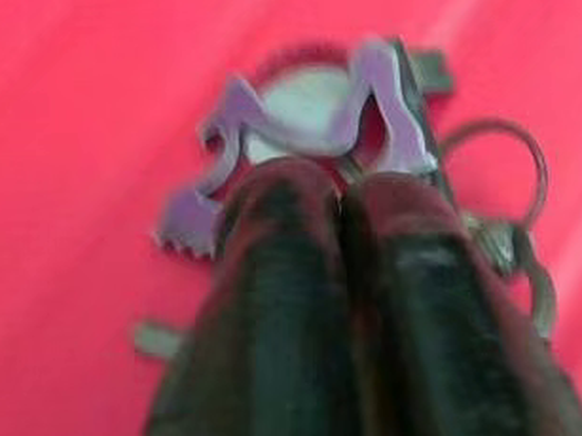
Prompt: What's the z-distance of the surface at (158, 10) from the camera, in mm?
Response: 191 millimeters

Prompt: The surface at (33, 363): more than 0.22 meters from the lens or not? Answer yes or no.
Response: no

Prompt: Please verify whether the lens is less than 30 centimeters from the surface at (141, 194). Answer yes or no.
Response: yes

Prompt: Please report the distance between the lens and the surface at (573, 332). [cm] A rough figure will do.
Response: 13 centimeters

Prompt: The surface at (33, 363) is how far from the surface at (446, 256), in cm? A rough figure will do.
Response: 11 centimeters

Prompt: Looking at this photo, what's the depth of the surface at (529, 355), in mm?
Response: 66 millimeters

